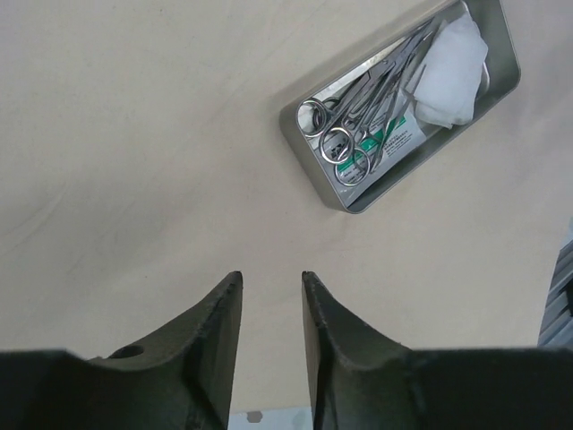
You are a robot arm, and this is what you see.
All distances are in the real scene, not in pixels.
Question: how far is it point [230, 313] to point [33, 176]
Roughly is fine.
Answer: 17 cm or so.

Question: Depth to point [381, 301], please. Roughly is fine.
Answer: 32 cm from the camera.

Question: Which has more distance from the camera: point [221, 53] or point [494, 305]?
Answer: It would be point [494, 305].

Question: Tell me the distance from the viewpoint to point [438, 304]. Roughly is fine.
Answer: Looks like 35 cm.

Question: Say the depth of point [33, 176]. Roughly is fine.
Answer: I'd estimate 19 cm.

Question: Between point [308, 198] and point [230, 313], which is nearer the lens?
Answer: Pretty sure it's point [230, 313].

